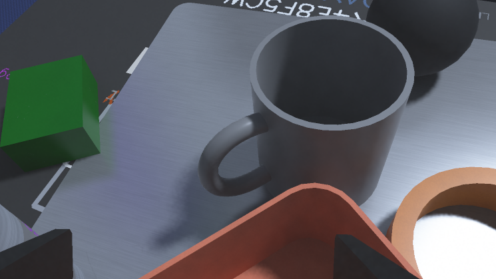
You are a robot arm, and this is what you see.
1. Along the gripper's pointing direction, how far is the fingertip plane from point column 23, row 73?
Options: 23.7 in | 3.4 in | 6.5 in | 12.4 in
6.5 in
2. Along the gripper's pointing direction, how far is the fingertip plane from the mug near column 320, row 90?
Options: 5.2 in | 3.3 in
5.2 in
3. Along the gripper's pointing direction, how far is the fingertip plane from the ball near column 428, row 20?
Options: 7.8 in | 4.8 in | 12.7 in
4.8 in
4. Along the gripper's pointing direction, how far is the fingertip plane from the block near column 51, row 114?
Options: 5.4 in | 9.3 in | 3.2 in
5.4 in
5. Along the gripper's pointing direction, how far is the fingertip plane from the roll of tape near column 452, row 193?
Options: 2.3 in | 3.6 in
3.6 in
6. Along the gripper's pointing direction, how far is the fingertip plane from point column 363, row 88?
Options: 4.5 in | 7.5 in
4.5 in
